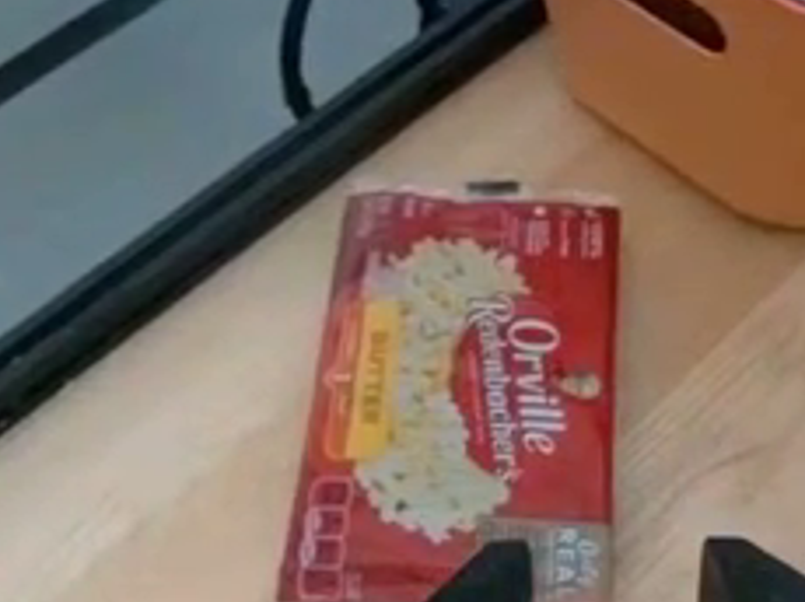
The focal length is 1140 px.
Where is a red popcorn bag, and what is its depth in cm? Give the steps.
Location: (460, 404)
Edges: (312, 406), (609, 422)
Span in pixels = √((609 - 312)² + (422 - 406)²) = 297 px
Actual span ≈ 10.0 cm
Distance from the camera = focal length · actual span / span in pixels = 1140 · 10.0 / 297 = 38.4 cm
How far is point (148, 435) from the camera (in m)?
0.392
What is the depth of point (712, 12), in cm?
35.6
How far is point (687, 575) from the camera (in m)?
0.362
